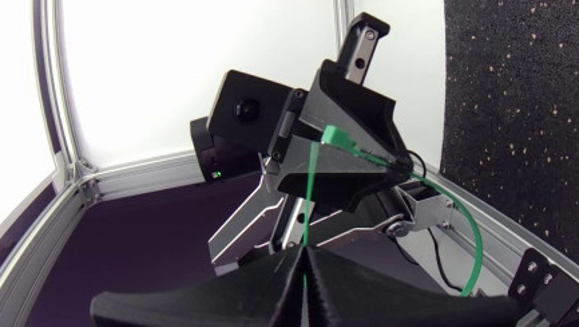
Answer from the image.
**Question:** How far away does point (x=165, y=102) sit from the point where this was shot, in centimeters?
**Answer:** 69.8

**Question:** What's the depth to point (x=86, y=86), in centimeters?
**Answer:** 62.7

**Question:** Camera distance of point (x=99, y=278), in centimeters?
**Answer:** 118.8

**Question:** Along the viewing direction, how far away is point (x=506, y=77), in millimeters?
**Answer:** 303

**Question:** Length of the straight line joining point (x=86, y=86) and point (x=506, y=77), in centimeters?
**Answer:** 85.6

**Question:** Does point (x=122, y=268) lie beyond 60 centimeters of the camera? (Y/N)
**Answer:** Y.

